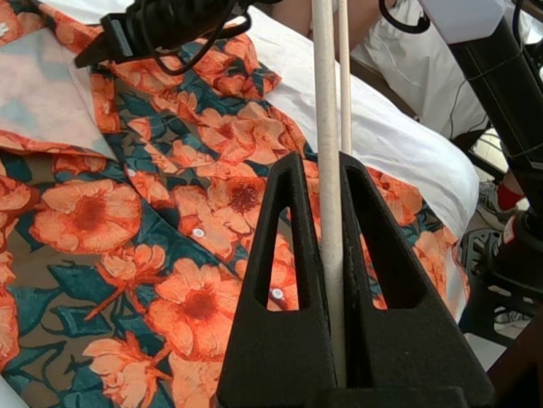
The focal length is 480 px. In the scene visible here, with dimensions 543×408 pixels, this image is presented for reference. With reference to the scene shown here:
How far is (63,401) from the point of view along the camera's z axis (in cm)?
35.9

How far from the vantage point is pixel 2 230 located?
1.421 ft

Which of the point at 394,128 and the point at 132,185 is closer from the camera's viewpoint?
the point at 132,185

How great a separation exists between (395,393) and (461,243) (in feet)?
2.198

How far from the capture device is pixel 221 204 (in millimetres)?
546

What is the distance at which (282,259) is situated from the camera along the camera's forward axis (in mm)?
508

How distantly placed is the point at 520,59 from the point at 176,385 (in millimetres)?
432

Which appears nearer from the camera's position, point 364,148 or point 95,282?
point 95,282

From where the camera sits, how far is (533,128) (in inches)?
19.03

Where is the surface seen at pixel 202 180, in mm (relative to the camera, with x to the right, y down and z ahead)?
(-80, -28, 541)

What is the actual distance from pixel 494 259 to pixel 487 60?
0.984 ft

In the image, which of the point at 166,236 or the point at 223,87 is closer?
the point at 166,236

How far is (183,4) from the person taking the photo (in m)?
0.448

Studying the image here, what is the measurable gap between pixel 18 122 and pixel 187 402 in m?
0.350

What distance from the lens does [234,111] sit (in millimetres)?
655

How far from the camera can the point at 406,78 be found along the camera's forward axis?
142.4 cm

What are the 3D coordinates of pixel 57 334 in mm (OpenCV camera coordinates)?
(-178, 108, 392)

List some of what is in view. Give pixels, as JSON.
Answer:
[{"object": "hanger wire", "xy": [323, 66]}]
